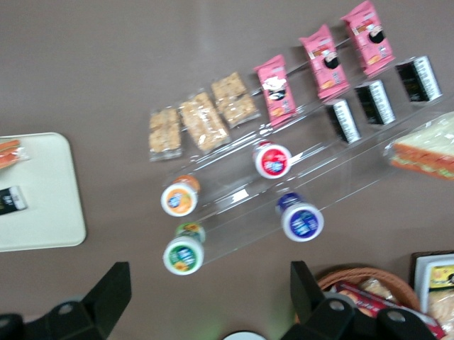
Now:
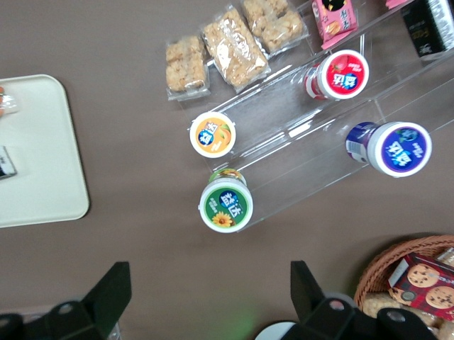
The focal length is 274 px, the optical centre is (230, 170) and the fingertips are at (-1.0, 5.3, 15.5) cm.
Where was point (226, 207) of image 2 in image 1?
[183, 258]
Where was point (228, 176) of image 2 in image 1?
[187, 232]
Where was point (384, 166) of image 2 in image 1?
[291, 234]
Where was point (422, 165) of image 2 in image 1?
[316, 234]
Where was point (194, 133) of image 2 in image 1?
[165, 198]
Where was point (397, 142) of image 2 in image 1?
[298, 219]
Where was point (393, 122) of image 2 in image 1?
[299, 204]
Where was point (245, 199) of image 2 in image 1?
[196, 253]
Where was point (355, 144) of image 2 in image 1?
[281, 209]
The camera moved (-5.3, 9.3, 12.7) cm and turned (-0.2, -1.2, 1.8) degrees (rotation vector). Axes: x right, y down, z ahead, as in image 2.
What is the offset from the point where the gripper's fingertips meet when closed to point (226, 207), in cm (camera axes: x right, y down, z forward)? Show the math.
In image 1: (183, 258)
Lens distortion: small
Without the rotation = (183, 258) rotated by (0.2, 1.2, -1.8) degrees = (192, 258)
Disparity in y = 258 - 207 = 51 px
Pixels from centre = 258 - 170 = 88 px
Depth = (focal length * move down - pixels from centre * move ahead) / disparity = (274 * 9.3 - 88 * 12.7) / 51 = (2548.2 - 1117.6) / 51 = 1430.6 / 51 = 28.1 cm
Right of the camera = (x - centre x) * depth / focal length = (226 - 230) * 28.1 / 274 = -0.4 cm
Down from the camera = (y - centre y) * depth / focal length = (207 - 170) * 28.1 / 274 = 3.8 cm
From the fingertips = (right, down, depth) - fingertips = (-0.4, 3.8, 28.1) - (-1.0, 5.3, 15.5) = (0.6, -1.5, 12.6) cm
Would the fingertips close on that exact spot? no
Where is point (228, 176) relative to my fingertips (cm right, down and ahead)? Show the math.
In image 1: (187, 232)
Lens distortion: small
Without the rotation = (187, 232) rotated by (0.2, 1.2, -1.8) degrees = (195, 232)
Disparity in y = 232 - 176 = 56 px
Pixels from centre = 232 - 170 = 62 px
Depth = (focal length * move down - pixels from centre * move ahead) / disparity = (274 * 9.3 - 62 * 12.7) / 56 = (2548.2 - 787.4) / 56 = 1760.8 / 56 = 31.4 cm
Right of the camera = (x - centre x) * depth / focal length = (228 - 230) * 31.4 / 274 = -0.2 cm
Down from the camera = (y - centre y) * depth / focal length = (176 - 170) * 31.4 / 274 = 0.7 cm
From the fingertips = (right, down, depth) - fingertips = (-0.2, 0.7, 31.4) - (-1.0, 5.3, 15.5) = (0.8, -4.6, 15.9) cm
Would the fingertips close on that exact spot? no
